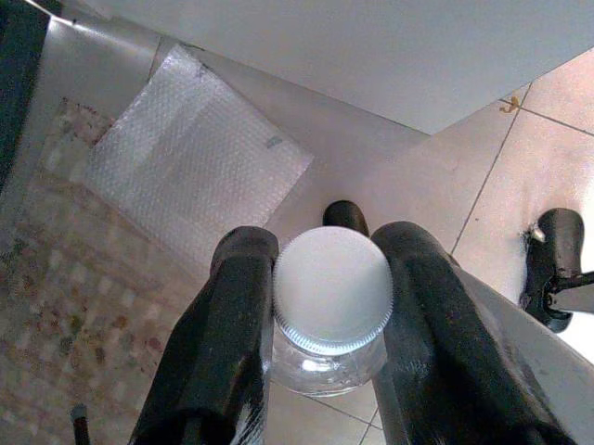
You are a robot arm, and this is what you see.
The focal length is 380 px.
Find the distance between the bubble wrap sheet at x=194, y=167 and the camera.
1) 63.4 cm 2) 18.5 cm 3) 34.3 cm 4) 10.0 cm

1

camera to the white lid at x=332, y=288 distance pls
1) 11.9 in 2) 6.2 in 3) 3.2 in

3

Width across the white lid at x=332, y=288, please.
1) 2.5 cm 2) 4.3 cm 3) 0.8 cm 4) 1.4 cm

1

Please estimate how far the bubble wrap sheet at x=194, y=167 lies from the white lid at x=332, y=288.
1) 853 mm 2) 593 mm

2

